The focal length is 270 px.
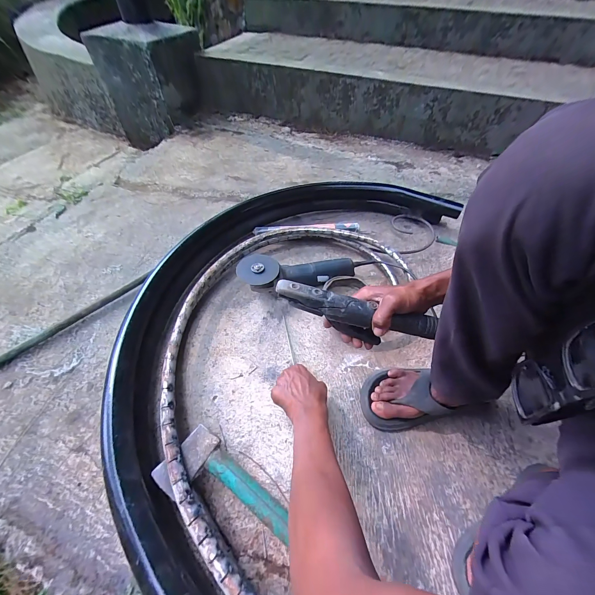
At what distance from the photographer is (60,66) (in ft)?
5.642

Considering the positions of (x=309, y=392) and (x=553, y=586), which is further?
(x=309, y=392)

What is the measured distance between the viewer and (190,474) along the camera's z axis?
406 millimetres

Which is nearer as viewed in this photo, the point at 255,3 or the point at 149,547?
the point at 149,547

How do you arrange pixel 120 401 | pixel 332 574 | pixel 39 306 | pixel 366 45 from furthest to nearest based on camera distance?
pixel 366 45 → pixel 39 306 → pixel 120 401 → pixel 332 574

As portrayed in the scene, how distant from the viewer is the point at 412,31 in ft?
4.487

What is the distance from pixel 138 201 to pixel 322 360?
844 millimetres

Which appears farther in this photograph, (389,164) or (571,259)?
(389,164)

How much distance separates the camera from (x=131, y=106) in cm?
130.2

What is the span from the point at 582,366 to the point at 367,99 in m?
1.305

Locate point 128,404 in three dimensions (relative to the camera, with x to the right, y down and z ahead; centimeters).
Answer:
(-27.8, 17.6, 44.3)

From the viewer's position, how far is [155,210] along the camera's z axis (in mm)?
897

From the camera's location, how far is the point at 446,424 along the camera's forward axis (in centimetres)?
50.2

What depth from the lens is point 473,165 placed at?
112.6 centimetres

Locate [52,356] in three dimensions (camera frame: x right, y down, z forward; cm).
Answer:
(-53.1, 12.7, 58.3)

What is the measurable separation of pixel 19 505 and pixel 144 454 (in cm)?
21.4

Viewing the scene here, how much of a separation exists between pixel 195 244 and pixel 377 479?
0.643 metres

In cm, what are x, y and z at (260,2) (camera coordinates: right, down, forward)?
(-19.5, -155.5, 142.2)

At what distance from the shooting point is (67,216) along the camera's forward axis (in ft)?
2.874

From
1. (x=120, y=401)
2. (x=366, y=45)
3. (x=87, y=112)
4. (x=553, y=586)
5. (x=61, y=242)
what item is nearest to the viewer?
(x=553, y=586)

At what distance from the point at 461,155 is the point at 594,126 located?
1.246 m

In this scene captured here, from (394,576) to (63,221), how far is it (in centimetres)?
119.1

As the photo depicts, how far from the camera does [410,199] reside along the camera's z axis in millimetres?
829
